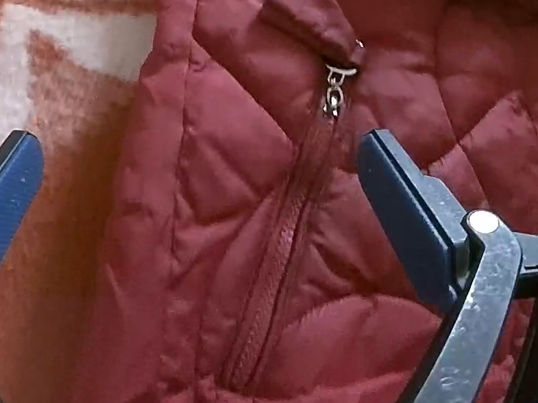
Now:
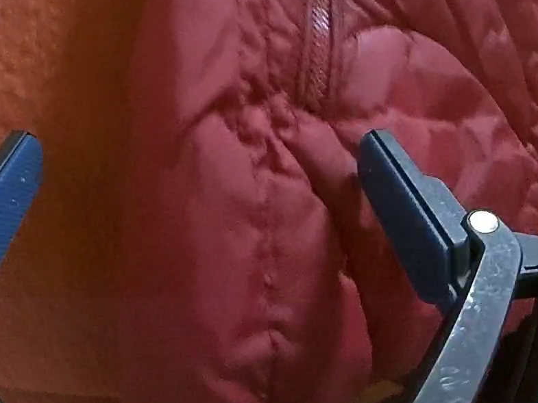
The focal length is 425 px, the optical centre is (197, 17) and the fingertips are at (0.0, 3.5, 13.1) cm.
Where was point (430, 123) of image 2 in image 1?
[370, 383]
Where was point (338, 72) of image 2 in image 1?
[270, 357]
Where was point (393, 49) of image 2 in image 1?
[344, 322]
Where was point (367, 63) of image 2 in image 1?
[306, 343]
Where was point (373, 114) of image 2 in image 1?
[294, 396]
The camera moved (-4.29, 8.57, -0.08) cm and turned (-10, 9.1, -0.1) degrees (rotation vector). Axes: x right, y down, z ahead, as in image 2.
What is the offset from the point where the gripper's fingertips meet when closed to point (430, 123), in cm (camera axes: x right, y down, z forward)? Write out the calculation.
Same point in image 1: (370, 383)
Lens distortion: too large to triangulate
Depth by eye: about 14.8 cm
Right of the camera: about 9.3 cm
Down from the camera: about 4.3 cm
Offset = (right, down, depth) - fingertips = (9.3, 4.3, 14.8) - (0.0, 3.5, 13.1) = (9.3, 0.8, 1.7) cm
Between the fingers? no
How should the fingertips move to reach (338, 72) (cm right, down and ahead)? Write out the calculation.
Same point in image 1: (270, 357)
Lens distortion: too large to triangulate
Depth by eye: about 14.2 cm
Right of the camera: about 4.9 cm
Down from the camera: about 1.9 cm
Offset = (right, down, depth) - fingertips = (4.9, 1.9, 14.2) - (0.0, 3.5, 13.1) = (4.9, -1.6, 1.1) cm
Between the fingers? maybe
